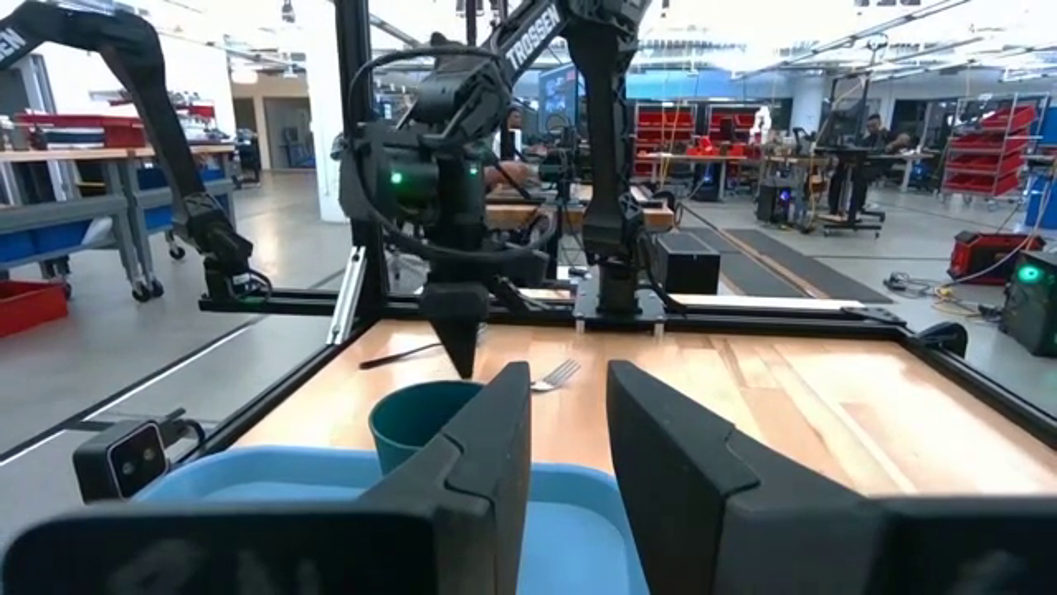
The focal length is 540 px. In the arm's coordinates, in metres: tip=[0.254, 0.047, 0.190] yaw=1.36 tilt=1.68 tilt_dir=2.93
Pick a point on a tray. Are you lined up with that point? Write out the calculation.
Tray: at (578, 547)
Going straight down, the gripper lands: below the image
Error right in the image ≈ 0.022 m
Error up in the image ≈ 0.194 m
Image right, in the arm's axes = (cos(yaw), sin(yaw)) = (cos(1.36), sin(1.36)) = (0.209, 0.978)
Image up, in the arm's axes = (-sin(yaw), cos(yaw)) = (-0.978, 0.209)
Move = error right × image right + error up × image up = 0.022 × (0.209, 0.978) + 0.194 × (-0.978, 0.209) = (-0.185, 0.062) m
Goal = tip + move = (0.254, 0.047) + (-0.185, 0.062) = (0.069, 0.109) m
Length of the move = √((-0.185)² + 0.062²) = 0.195 m
Lined up (within 0.02 m)? 0.195 ≥ 0.02, so no
